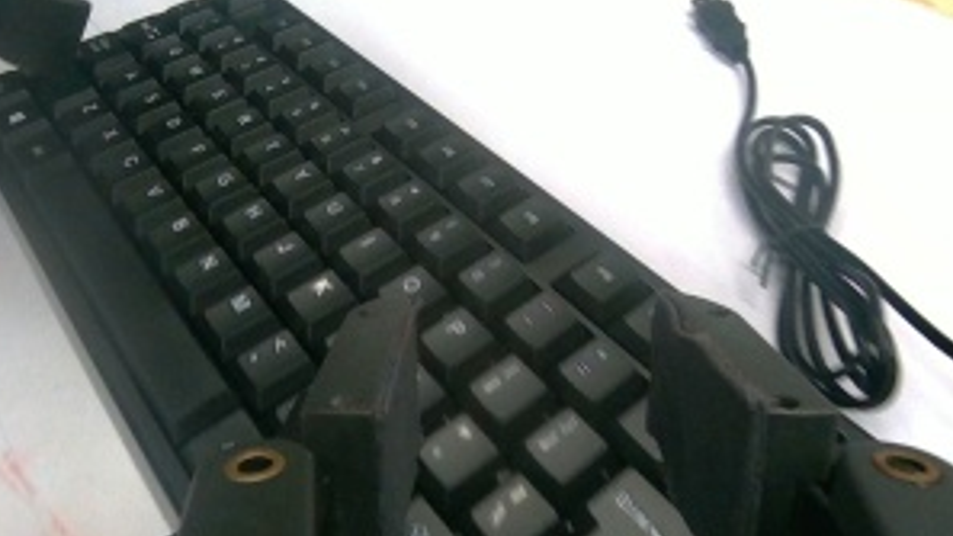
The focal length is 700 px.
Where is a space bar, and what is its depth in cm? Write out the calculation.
Pixel: (178, 383)
Edge pixels: (98, 313), (151, 283)
Apparent span = sqrt((151 - 98)^2 + (313 - 283)^2) = 61 px
Actual span ≈ 1.5 cm
Depth = focal length * actual span / apparent span = 700 * 1.5 / 61 = 17.2 cm
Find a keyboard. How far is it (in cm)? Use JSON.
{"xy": [242, 187], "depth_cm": 20.7}
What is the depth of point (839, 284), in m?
0.187
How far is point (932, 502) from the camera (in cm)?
6.3
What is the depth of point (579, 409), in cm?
15.8
